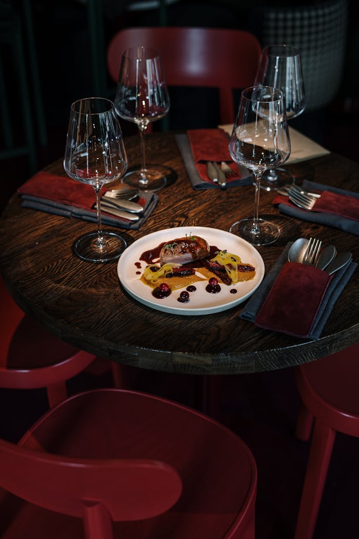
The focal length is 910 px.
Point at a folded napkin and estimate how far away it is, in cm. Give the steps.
Position in the image: (76, 200)
Edge pixels: (18, 188), (150, 214)
Apparent size = sqrt((150 - 18)^2 + (214 - 188)^2) = 135 px
Actual size ≈ 22.4 cm
Distance = focal length * actual size / apparent size = 910 * 22.4 / 135 = 151.0 cm
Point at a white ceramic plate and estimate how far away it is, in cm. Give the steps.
Position in the image: (200, 294)
Edge pixels: (117, 272), (263, 272)
Apparent size = 263 - 117 = 146 px
Actual size ≈ 21.5 cm
Distance = focal length * actual size / apparent size = 910 * 21.5 / 146 = 134.0 cm
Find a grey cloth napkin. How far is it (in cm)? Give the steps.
Position in the image: (91, 213)
Edge pixels: (21, 205), (150, 213)
Apparent size = sqrt((150 - 21)^2 + (213 - 205)^2) = 129 px
Actual size ≈ 21.5 cm
Distance = focal length * actual size / apparent size = 910 * 21.5 / 129 = 151.7 cm
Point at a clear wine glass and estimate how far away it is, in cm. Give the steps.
Position in the image: (96, 167)
Edge pixels: (93, 97), (100, 261)
Apparent size = sqrt((100 - 93)^2 + (261 - 97)^2) = 164 px
Actual size ≈ 24.1 cm
Distance = focal length * actual size / apparent size = 910 * 24.1 / 164 = 133.7 cm
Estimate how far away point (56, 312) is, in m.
1.28
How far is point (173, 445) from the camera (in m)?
1.34
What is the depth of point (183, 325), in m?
1.26
